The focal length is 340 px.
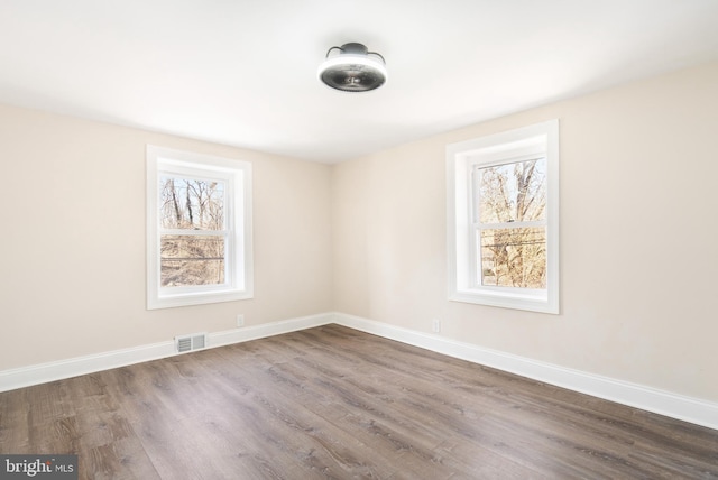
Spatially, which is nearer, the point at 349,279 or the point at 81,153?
the point at 81,153

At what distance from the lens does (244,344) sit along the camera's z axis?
408 centimetres

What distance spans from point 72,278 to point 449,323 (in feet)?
12.2

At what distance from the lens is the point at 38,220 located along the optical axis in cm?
301

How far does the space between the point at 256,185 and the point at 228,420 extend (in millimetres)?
2847

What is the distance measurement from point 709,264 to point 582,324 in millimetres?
900

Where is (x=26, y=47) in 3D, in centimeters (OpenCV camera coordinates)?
(-203, -118, 208)

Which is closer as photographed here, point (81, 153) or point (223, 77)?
point (223, 77)

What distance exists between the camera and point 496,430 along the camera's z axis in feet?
7.27

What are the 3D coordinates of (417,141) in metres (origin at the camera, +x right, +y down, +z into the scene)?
(0.70, -1.16, 4.02)

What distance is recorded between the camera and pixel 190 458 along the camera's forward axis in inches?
76.5

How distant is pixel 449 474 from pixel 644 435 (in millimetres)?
1345

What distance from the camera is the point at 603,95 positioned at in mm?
2684

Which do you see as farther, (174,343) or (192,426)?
(174,343)

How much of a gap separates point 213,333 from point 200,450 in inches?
84.2

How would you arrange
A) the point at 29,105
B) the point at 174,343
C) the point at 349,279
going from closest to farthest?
the point at 29,105 → the point at 174,343 → the point at 349,279

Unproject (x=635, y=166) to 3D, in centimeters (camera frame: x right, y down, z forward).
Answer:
(207, -55, 254)

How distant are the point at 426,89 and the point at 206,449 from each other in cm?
292

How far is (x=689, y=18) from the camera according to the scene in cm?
184

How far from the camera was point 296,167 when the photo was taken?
15.8ft

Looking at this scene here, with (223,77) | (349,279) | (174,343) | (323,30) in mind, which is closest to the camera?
(323,30)

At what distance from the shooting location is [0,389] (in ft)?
9.19

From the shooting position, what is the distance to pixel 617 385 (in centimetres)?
259
